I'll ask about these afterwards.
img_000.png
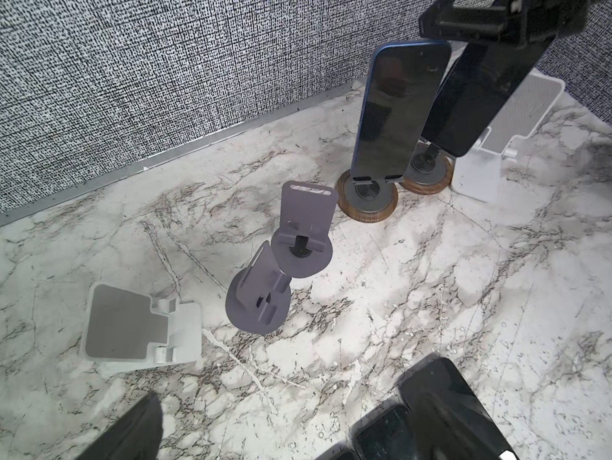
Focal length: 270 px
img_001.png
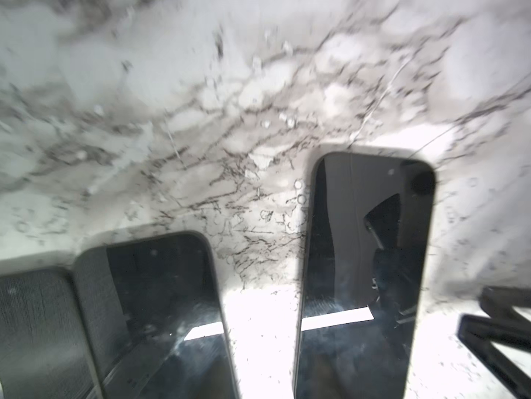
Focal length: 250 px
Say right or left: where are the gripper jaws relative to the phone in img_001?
Left.
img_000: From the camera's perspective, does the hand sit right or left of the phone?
Left.
